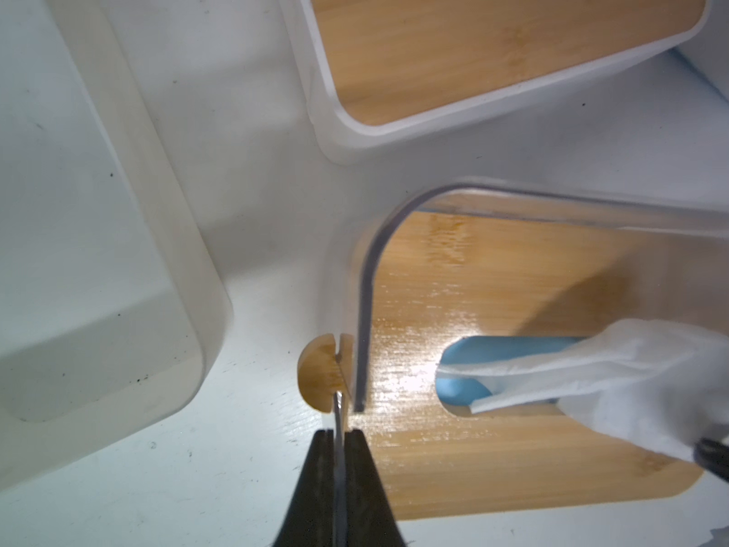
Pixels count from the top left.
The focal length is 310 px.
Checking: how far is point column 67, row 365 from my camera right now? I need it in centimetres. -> approximately 14.9 centimeters
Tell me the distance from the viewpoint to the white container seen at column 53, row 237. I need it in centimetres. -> approximately 14.1 centimeters
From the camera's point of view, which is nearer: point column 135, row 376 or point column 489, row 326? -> point column 489, row 326
